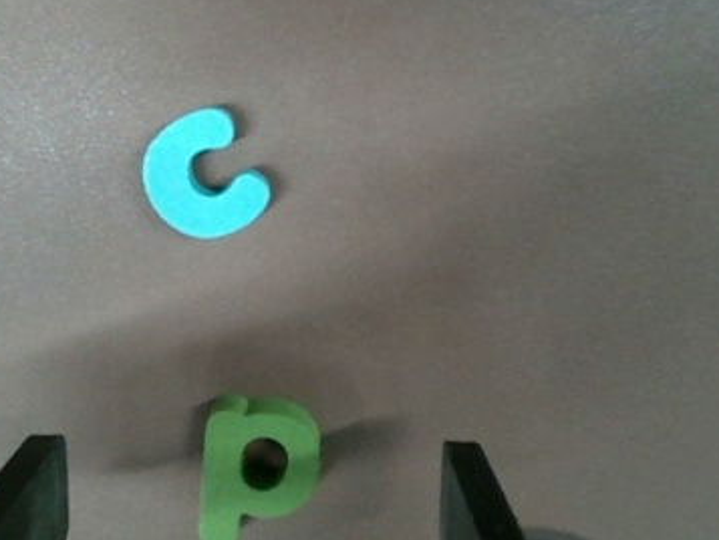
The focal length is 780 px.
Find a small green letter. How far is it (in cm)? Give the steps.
Pixel: (240, 488)
Edges: (204, 472), (317, 478)
Apparent span = sqrt((317 - 204)^2 + (478 - 472)^2) = 113 px
Real span: about 2.4 cm
Depth = focal length * real span / apparent span = 780 * 2.4 / 113 = 16.6 cm
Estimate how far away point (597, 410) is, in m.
0.172
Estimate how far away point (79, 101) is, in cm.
15.9
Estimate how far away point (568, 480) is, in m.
0.174
